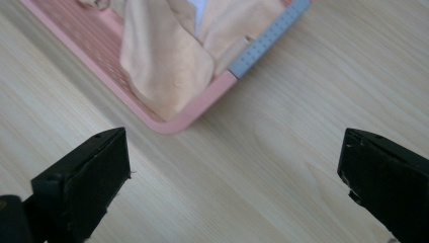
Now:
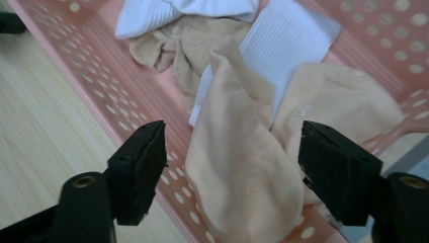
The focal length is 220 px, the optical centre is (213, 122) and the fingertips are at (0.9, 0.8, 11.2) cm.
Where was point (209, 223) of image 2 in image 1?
[137, 91]
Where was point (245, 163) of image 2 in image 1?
[171, 58]
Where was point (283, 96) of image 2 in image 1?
[203, 13]
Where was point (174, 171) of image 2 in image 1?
[112, 70]
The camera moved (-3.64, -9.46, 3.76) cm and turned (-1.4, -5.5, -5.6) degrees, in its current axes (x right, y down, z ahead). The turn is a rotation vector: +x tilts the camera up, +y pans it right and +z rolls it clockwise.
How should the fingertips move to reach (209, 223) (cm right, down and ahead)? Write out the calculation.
Match in image 1: (137, 91)
Lens distortion: small
With the camera's turn undone = (137, 91) rotated by (1.4, 5.5, 5.6) degrees = (163, 80)
Shift in y = 80 - 223 = -143 px
Pixels from centre = 80 - 122 = -42 px
Depth = (focal length × move down - pixels from centre × move ahead) / shift = (220 × (-9.46) - (-42) × 3.76) / (-143) = (-2081.2 - (-157.92)) / (-143) = -1923.28 / (-143) = 13.4 cm
Right of the camera = (x - centre x) × depth / focal length = (209 - 213) × 13.4 / 220 = -0.2 cm
Down from the camera = (y - centre y) × depth / focal length = (223 - 122) × 13.4 / 220 = 6.2 cm
Offset = (right, down, depth) - fingertips = (-0.2, 6.2, 13.4) - (0.9, 0.8, 11.2) = (-1.1, 5.4, 2.2) cm
Between the fingers? no
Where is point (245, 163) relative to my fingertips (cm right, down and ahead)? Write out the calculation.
Match in image 1: (171, 58)
Lens distortion: small
With the camera's turn undone = (171, 58) rotated by (1.4, 5.5, 5.6) degrees = (199, 50)
Shift in y = 50 - 163 = -113 px
Pixels from centre = 50 - 122 = -72 px
Depth = (focal length × move down - pixels from centre × move ahead) / shift = (220 × (-9.46) - (-72) × 3.76) / (-113) = (-2081.2 - (-270.72)) / (-113) = -1810.48 / (-113) = 16.0 cm
Right of the camera = (x - centre x) × depth / focal length = (245 - 213) × 16.0 / 220 = 2.3 cm
Down from the camera = (y - centre y) × depth / focal length = (163 - 122) × 16.0 / 220 = 3.0 cm
Offset = (right, down, depth) - fingertips = (2.3, 3.0, 16.0) - (0.9, 0.8, 11.2) = (1.4, 2.2, 4.8) cm
Between the fingers? no
